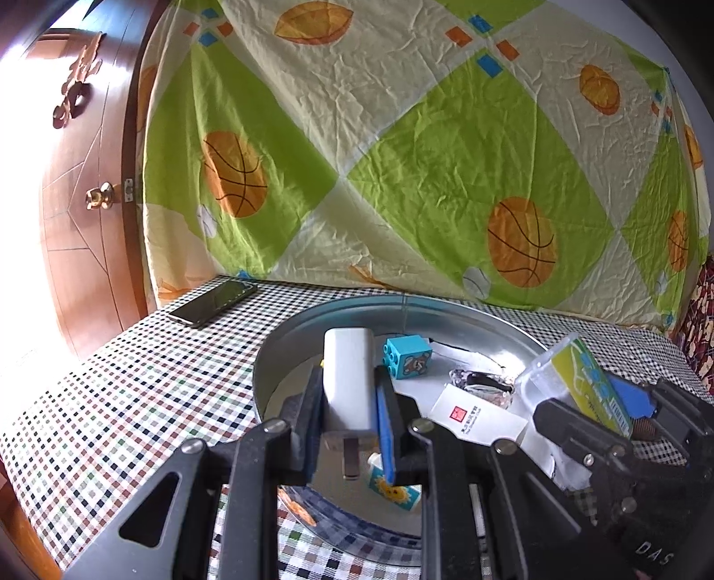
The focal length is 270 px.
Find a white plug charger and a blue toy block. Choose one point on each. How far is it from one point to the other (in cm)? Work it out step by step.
White plug charger: pixel (348, 383), depth ≈ 10.2 cm
Blue toy block: pixel (408, 357), depth ≈ 25.9 cm
Difference across the image ≈ 6.2 cm
Depth difference = 25.9 - 10.2 = 15.7 cm
Distance = √(difference across the image² + depth difference²) = √(6.2² + 15.7²) = 16.9 cm
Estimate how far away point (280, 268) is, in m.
0.47
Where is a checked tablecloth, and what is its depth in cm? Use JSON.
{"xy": [133, 401], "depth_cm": 19.5}
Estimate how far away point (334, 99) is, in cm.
33.9
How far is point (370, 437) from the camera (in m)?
0.09
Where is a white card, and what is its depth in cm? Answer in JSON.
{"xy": [472, 415], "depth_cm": 17.7}
